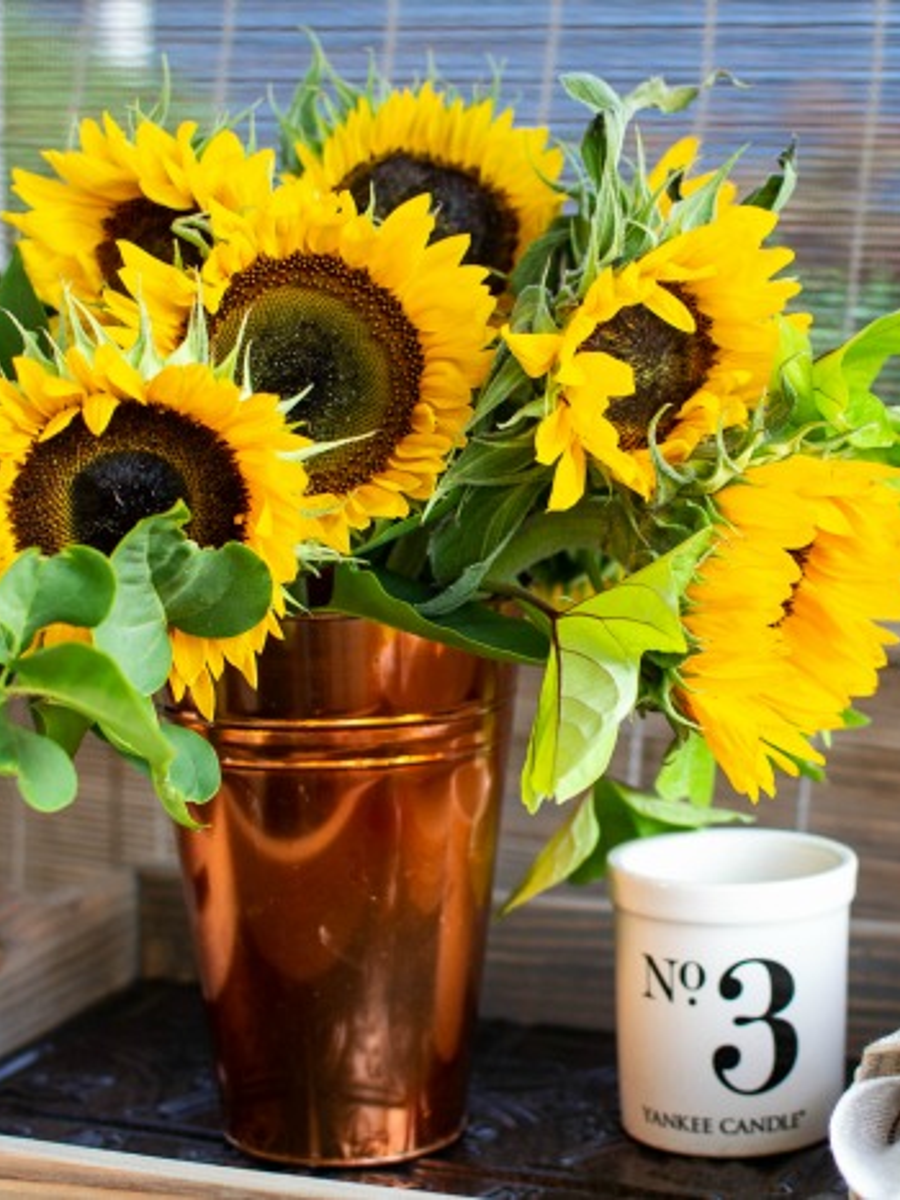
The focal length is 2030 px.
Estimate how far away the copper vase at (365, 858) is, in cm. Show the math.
Edge pixels: (361, 619), (295, 1165)
Real size ≈ 20.5 cm
Size in pixels = √((361 − 295)² + (1165 − 619)²) = 550 px
Distance = focal length × real size / size in pixels = 2030 × 20.5 / 550 = 75.7 cm
